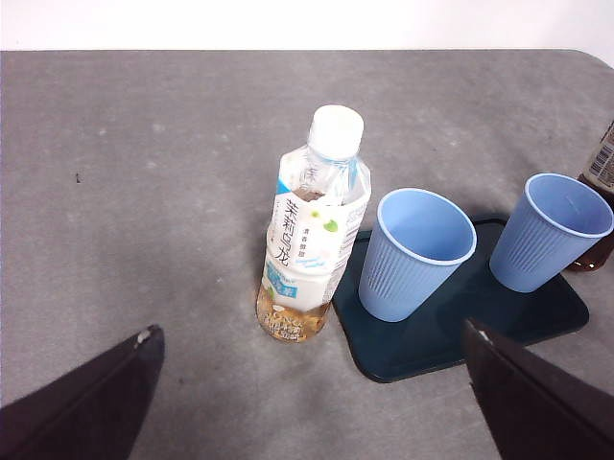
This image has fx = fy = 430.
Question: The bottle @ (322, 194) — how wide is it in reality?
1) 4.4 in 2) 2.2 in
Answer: 2) 2.2 in

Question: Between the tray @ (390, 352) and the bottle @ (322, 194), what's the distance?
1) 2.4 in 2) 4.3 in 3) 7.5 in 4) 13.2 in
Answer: 3) 7.5 in

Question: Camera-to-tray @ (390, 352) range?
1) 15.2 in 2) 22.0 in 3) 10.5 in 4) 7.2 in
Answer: 1) 15.2 in

